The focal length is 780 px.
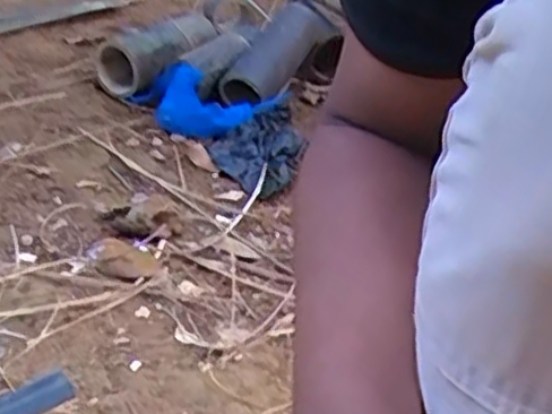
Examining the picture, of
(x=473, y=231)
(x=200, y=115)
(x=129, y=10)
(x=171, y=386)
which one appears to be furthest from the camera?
(x=129, y=10)

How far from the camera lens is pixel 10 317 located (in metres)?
0.75

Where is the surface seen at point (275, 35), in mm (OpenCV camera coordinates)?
(-1, -305, 1394)

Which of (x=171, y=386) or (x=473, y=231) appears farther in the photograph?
(x=171, y=386)

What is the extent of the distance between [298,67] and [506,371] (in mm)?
1194

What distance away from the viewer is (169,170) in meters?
1.12

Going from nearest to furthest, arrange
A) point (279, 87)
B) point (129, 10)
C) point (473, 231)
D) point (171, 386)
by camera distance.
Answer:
point (473, 231), point (171, 386), point (279, 87), point (129, 10)

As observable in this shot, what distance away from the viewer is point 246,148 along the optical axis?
1.16m

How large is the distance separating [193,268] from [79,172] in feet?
0.93

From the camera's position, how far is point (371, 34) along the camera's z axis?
35.5 cm

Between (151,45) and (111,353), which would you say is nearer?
(111,353)

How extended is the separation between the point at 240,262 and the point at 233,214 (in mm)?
153

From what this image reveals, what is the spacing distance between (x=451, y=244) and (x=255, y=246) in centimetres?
71.7

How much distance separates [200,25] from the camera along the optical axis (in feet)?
4.71

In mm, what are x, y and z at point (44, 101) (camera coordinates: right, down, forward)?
(-370, -169, 1242)

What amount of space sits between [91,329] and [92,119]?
0.52 meters

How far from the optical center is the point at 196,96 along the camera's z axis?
1216 mm

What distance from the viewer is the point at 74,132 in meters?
1.14

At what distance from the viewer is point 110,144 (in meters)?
1.10

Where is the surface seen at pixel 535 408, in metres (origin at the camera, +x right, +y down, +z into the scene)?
(0.076, 0.059, 0.231)

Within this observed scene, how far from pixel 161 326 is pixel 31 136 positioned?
47.1cm

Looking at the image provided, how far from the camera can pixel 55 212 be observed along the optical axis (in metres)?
0.95

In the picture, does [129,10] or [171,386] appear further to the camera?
[129,10]
